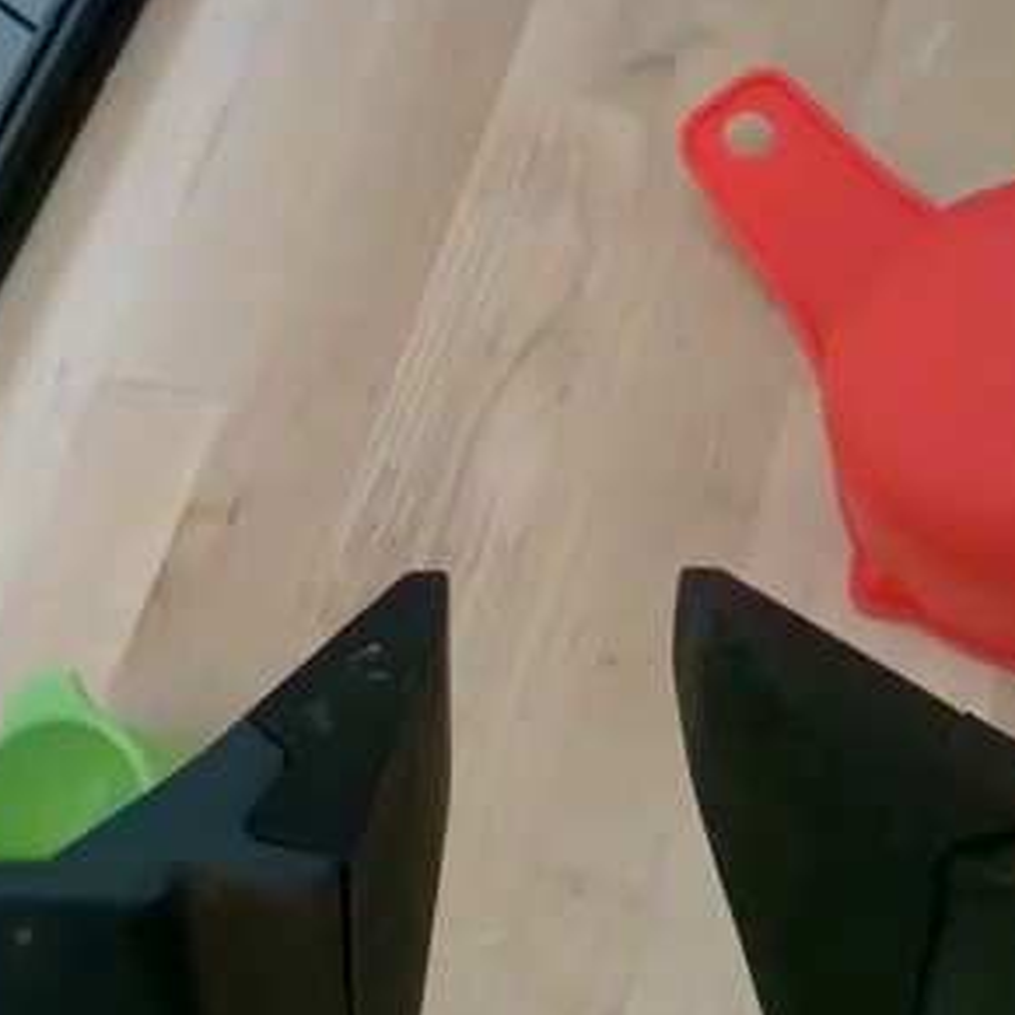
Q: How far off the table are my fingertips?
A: The drop is 4.1 inches.
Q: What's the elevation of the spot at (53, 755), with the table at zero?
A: It's 1.1 inches up.
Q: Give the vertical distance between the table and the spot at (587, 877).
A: Its height is 0.0 inches.
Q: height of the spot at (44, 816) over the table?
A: It's 0.9 inches up.
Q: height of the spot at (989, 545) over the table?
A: It's 1.5 inches up.
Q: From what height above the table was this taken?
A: It's 8.0 inches up.
